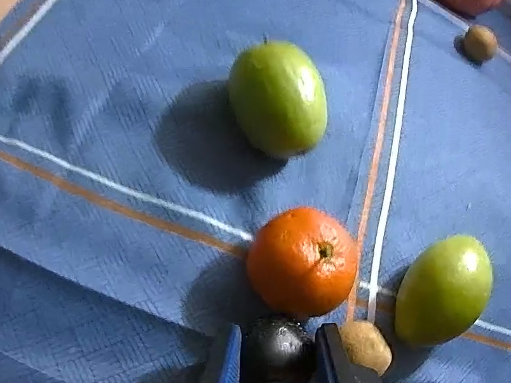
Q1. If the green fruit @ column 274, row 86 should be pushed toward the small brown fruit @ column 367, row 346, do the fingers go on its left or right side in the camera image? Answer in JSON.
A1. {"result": "left"}

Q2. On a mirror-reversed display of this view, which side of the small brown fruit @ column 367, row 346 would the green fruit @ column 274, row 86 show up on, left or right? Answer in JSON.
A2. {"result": "right"}

